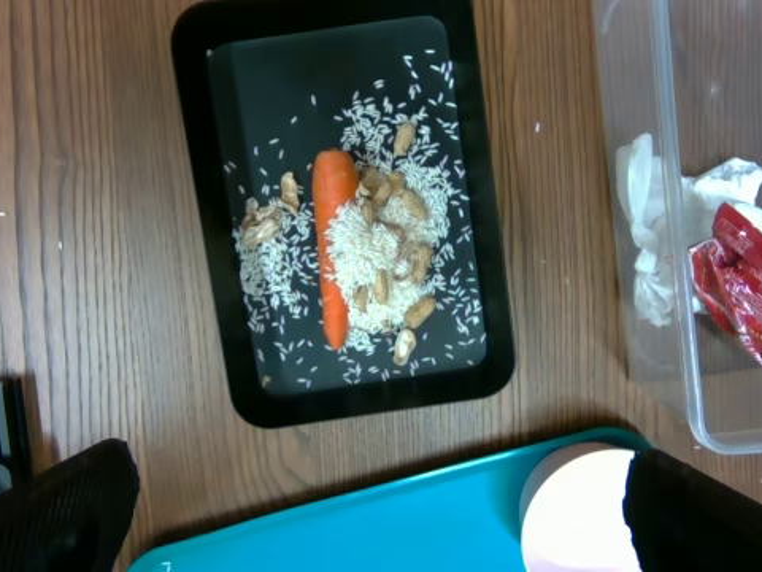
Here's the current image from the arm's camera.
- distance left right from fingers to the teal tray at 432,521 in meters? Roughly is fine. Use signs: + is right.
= +0.04
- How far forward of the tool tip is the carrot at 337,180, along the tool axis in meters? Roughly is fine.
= 0.26
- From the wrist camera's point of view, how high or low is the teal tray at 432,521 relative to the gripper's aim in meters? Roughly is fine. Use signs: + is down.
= +0.25
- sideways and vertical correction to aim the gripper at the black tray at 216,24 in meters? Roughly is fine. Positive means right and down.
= (-0.11, -0.08)
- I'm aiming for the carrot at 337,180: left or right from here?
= left
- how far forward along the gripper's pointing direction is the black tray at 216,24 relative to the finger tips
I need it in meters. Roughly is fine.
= 0.32
